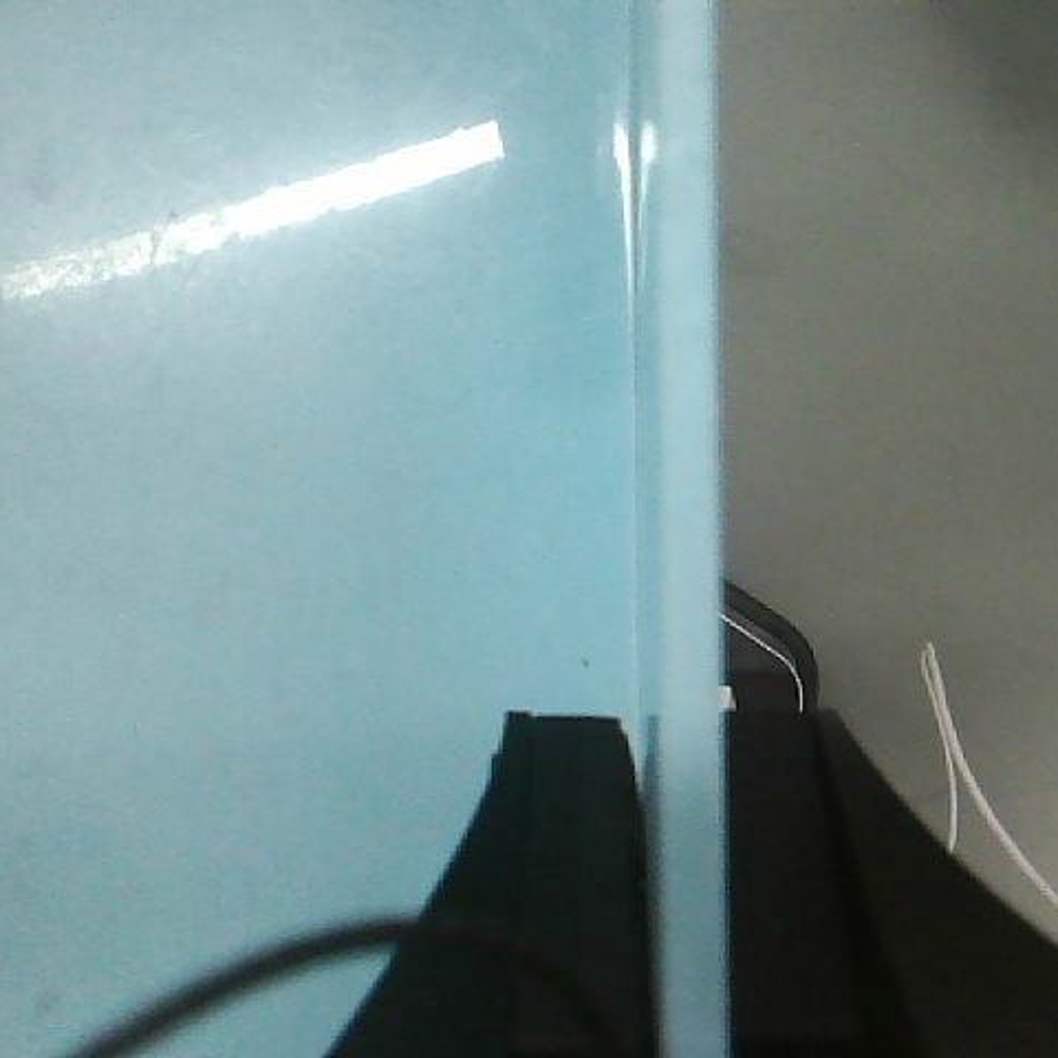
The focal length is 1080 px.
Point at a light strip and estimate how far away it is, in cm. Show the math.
Position in the image: (402, 170)
Endpoints: (3, 292), (500, 140)
Apparent size = √((500 − 3)² + (292 − 140)²) = 520 px
Physical size ≈ 7.7 cm
Distance from the camera = focal length × physical size ÷ apparent size = 1080 × 7.7 ÷ 520 = 16.0 cm
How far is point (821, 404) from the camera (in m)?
1.032
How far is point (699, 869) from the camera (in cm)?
9.4
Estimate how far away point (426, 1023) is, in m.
0.070
